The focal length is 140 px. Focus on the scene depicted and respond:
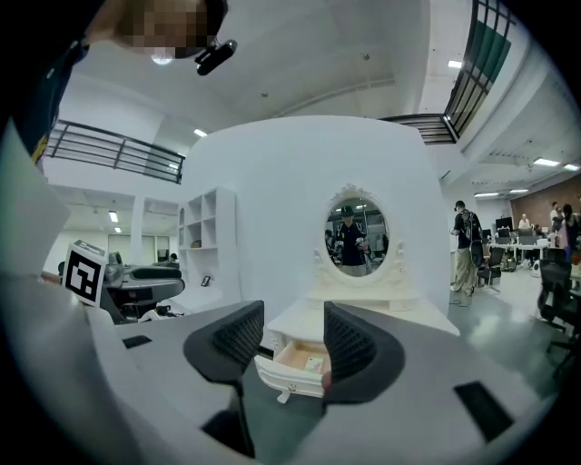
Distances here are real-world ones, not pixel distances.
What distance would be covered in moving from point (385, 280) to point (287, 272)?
819 millimetres

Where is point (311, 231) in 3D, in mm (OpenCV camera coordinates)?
(169, 2, 1120)

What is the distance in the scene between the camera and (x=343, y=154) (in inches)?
39.47

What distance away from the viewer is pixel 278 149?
1.266m

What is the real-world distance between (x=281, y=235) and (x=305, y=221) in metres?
0.260

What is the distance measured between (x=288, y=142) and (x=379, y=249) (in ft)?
4.146

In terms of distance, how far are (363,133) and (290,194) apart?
0.833 m

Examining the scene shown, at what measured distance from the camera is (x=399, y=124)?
795 mm

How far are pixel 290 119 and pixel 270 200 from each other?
2.979 ft

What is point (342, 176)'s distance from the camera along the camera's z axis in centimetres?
101.0

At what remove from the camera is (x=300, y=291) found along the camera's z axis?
1165 mm

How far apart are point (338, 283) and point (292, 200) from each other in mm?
804

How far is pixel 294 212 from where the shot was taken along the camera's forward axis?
1.186 m

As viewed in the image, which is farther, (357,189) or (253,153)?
(253,153)

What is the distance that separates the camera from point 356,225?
1.002 meters

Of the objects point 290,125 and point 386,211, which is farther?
point 290,125

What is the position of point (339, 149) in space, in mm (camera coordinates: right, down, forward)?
(406, -682, 1013)

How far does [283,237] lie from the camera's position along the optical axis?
1.233 metres

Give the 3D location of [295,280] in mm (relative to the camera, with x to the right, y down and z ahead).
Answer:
(37, 442, 1187)

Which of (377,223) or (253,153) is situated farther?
(253,153)

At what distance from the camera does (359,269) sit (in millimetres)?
987
